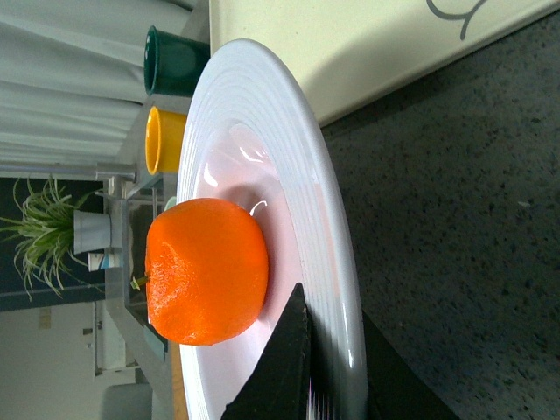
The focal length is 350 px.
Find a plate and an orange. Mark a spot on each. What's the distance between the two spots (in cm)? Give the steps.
Plate: pixel (254, 152), depth ~ 16.1 cm
Orange: pixel (206, 260), depth ~ 14.9 cm
Offset across the image ~ 5.2 cm
Depth offset = 16.1 - 14.9 = 1.2 cm
Total distance = sqrt(offset across the image**2 + depth offset**2) = sqrt(5.2**2 + 1.2**2) = 5.3 cm
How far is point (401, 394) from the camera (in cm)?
6.1
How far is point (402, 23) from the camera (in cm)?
17.5
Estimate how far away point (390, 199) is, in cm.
18.8
